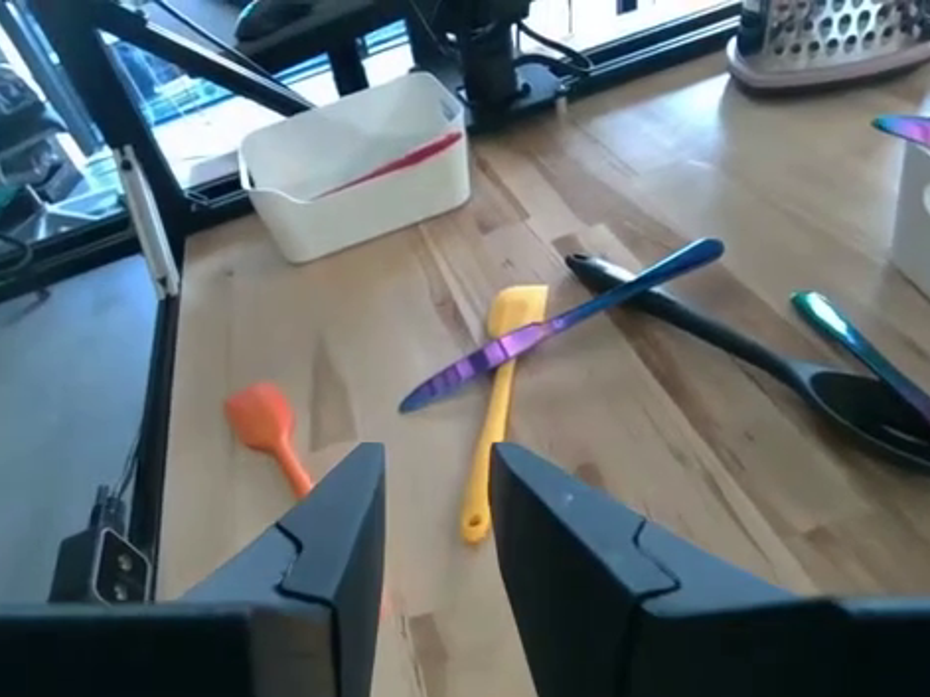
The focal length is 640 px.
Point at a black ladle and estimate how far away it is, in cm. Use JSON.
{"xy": [853, 397], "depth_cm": 31.7}
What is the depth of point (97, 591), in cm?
31.2
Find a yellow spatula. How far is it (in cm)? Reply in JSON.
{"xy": [520, 305], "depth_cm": 44.7}
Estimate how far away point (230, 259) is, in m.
0.620
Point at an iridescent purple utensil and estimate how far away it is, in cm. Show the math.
Position in the image: (699, 253)
Endpoints: (404, 400), (719, 241)
Span in the image = √((719 − 404)² + (400 − 241)²) = 353 px
Physical span ≈ 22.6 cm
Depth = focal length × physical span / span in the image = 640 × 22.6 / 353 = 41.0 cm
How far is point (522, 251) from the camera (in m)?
0.503
